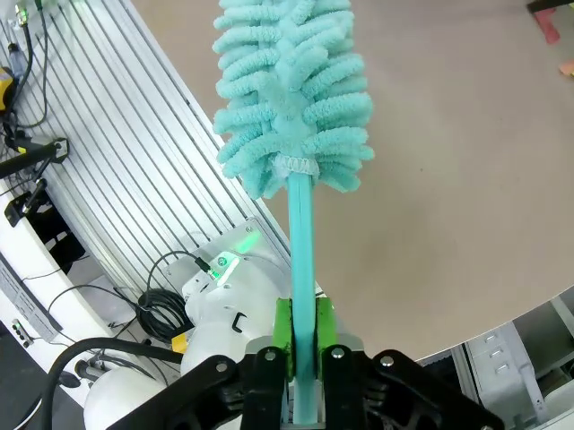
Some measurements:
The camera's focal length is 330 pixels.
<question>How far off is the spot at pixel (90, 184) from whoever took this picture?</question>
<answer>Approx. 619 mm</answer>
<question>Which is the more distant of the spot at pixel (194, 130) and the spot at pixel (256, 402)?</question>
<answer>The spot at pixel (194, 130)</answer>
<question>distance camera the spot at pixel (380, 98)</question>
<answer>Approx. 301 mm</answer>
<question>Give the 3D distance separating the spot at pixel (353, 62) and the spot at pixel (90, 184).</question>
<answer>Approx. 660 mm</answer>
<question>Could you estimate how far the spot at pixel (354, 140) is from the camera?</question>
<answer>Approx. 125 mm</answer>
<question>I want to know how far the spot at pixel (451, 97) is from the camera.</question>
<answer>Approx. 278 mm</answer>
<question>Measure the spot at pixel (354, 140) to the spot at pixel (194, 130), straight line.</question>
<answer>Approx. 441 mm</answer>
<question>The spot at pixel (353, 62) is how far from the camera?</question>
<answer>Approx. 119 mm</answer>
